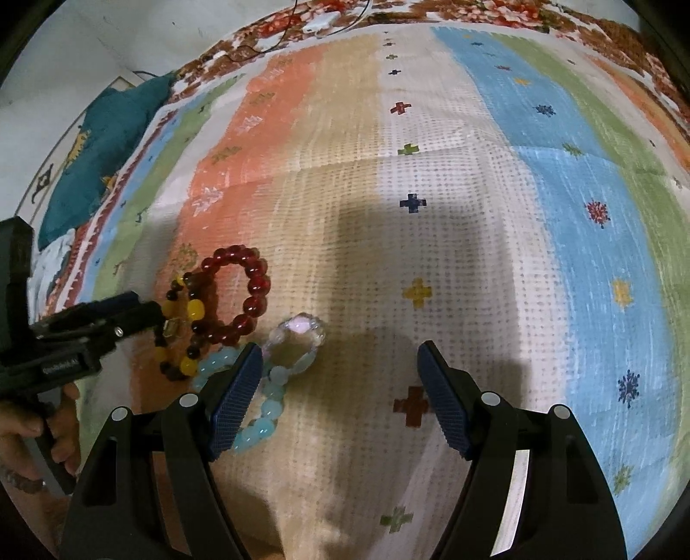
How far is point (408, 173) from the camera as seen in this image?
16.7 cm

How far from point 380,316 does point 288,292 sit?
0.057 meters

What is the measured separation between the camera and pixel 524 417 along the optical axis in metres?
0.065

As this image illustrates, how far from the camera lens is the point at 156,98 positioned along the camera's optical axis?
19.95 inches

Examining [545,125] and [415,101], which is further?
[415,101]

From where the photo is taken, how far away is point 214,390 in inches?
3.05

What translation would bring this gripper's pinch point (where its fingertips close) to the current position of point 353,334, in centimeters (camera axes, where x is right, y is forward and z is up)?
(0.4, 0.7, 1.0)

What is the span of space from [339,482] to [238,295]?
13.0 centimetres

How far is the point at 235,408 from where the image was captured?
0.264ft

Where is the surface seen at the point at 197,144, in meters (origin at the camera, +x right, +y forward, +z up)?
(-0.211, 0.301, 0.197)

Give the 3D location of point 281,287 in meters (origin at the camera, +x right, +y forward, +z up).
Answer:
(-0.038, 0.160, -0.003)

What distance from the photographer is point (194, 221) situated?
0.722ft

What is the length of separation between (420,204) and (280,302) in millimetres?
104

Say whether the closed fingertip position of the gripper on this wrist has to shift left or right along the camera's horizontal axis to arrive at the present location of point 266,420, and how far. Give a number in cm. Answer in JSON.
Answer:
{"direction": "left", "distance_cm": 4.4}

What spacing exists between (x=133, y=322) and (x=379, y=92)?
0.299m

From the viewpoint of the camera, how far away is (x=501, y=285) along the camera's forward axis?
120 mm

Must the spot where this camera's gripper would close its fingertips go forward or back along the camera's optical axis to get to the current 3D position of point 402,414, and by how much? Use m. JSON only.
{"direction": "back", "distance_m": 0.018}

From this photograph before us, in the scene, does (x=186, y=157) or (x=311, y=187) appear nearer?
(x=311, y=187)

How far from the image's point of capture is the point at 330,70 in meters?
0.284

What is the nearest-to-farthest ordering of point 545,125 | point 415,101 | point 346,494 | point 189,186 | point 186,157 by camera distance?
1. point 346,494
2. point 545,125
3. point 415,101
4. point 189,186
5. point 186,157

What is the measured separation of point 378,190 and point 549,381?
153mm

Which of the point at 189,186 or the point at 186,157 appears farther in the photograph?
the point at 186,157

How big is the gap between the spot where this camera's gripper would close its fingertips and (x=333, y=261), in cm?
5.7

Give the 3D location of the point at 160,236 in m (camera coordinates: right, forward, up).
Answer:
(-0.198, 0.233, 0.049)

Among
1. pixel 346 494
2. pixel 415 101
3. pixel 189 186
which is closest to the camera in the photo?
pixel 346 494

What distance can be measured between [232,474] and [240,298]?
0.116 m

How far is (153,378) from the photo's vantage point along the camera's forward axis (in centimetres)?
16.1
